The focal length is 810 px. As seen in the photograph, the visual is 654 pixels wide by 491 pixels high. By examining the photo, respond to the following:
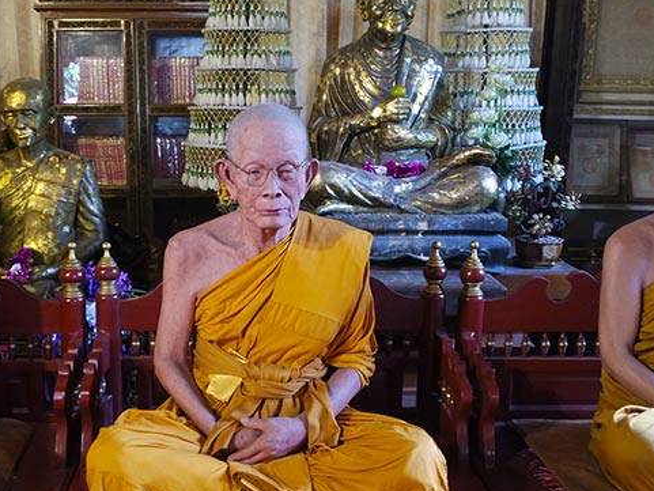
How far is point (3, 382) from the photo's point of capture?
2.68 m

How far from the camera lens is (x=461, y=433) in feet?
8.43

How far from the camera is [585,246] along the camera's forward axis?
6.03m

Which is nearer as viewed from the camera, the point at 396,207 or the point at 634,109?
the point at 396,207

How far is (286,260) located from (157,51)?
11.6 ft

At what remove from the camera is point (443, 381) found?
2.67m

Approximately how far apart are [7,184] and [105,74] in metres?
1.80

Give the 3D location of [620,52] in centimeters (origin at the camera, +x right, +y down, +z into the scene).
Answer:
(199, -131, 576)

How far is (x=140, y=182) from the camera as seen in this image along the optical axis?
5.37 m

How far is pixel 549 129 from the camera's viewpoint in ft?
19.2

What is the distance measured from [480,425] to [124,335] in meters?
1.23

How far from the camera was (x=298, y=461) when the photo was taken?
6.87 feet

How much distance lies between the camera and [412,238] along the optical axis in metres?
4.34

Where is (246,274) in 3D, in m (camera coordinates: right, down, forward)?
(-0.22, 0.08, 2.20)

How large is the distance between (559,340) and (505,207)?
6.97 feet

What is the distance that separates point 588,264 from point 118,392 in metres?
3.99

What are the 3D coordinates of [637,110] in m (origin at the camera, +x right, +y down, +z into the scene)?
(2.11, -0.92, 5.77)

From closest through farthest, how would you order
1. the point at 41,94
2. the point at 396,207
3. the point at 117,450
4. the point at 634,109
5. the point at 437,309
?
the point at 117,450 → the point at 437,309 → the point at 41,94 → the point at 396,207 → the point at 634,109

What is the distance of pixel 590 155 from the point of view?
19.3ft

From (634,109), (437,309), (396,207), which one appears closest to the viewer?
(437,309)

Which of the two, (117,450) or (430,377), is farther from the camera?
(430,377)

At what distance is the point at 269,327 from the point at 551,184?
2.91 meters

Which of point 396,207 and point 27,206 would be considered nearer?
point 27,206
